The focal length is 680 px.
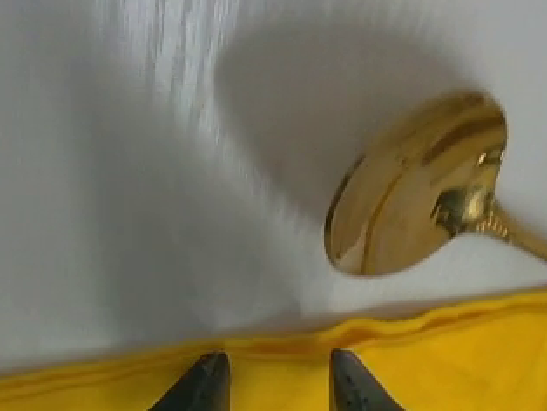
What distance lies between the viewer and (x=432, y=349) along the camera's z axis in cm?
17.4

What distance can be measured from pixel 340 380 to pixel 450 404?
87mm

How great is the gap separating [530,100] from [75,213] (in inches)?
3.82

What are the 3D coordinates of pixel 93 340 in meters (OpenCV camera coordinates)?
(-0.034, 0.026, 0.128)

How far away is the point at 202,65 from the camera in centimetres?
11.1

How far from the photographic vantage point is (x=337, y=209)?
0.134 metres

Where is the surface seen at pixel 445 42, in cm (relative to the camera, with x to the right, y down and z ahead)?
(3.2, -3.0, 13.0)

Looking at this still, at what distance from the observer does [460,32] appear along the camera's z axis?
13.1 centimetres

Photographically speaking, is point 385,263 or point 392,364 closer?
point 385,263

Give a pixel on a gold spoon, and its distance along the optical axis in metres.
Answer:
(418, 181), 0.132 metres

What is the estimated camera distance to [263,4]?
11.1cm

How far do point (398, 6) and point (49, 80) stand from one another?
60 millimetres

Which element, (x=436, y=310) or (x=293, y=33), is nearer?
(x=293, y=33)

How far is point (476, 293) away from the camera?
175 mm

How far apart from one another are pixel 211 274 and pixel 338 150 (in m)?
0.034

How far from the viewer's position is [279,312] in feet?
0.479

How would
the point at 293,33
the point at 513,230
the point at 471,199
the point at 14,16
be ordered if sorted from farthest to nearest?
the point at 513,230 → the point at 471,199 → the point at 293,33 → the point at 14,16

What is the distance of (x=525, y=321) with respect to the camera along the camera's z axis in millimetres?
187
